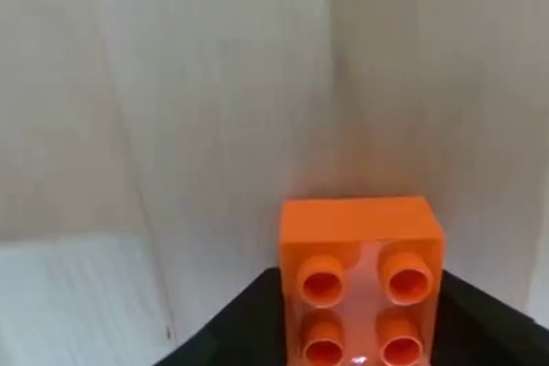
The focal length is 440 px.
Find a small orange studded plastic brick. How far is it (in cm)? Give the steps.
Position in the image: (361, 245)
Endpoints: (286, 331), (432, 331)
Apparent size = 432 − 286 = 146 px
True size ≈ 3.0 cm
Depth = focal length × true size / apparent size = 440 × 3.0 / 146 = 9.0 cm
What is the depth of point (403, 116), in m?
0.095
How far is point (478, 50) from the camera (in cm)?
9.0
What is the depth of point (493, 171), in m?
0.101
